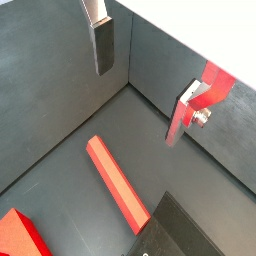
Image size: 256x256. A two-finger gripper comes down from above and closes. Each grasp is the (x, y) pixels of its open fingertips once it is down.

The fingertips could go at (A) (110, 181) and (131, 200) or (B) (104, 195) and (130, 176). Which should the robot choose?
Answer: B

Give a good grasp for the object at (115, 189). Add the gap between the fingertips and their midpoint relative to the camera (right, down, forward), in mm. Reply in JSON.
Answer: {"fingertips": [[103, 194], [127, 171]], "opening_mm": 54, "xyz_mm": [-17, 74, 286]}

